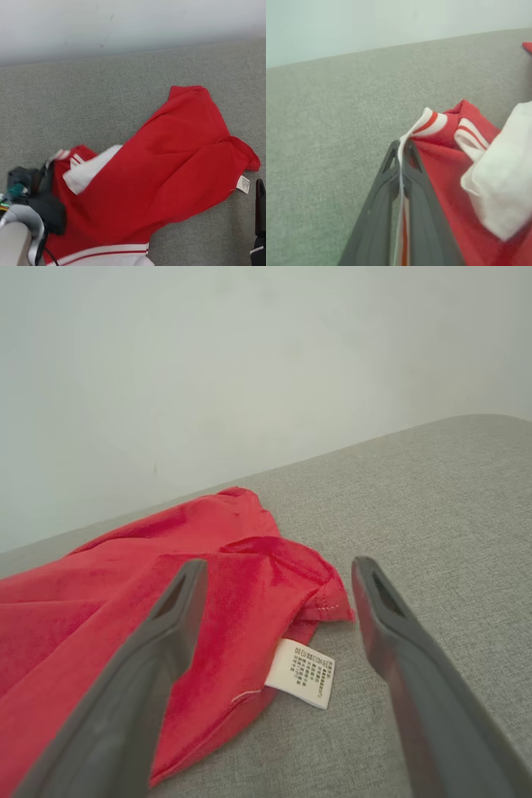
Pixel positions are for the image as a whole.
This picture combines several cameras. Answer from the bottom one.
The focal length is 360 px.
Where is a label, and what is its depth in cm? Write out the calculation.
Pixel: (301, 672)
Edge pixels: (273, 660), (331, 685)
Span in pixels = √((331 - 273)² + (685 - 660)²) = 63 px
Actual span ≈ 3.2 cm
Depth = focal length × actual span / span in pixels = 360 × 3.2 / 63 = 18.3 cm
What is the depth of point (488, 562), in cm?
22.3
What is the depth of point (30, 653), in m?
0.207
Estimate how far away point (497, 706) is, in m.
0.157
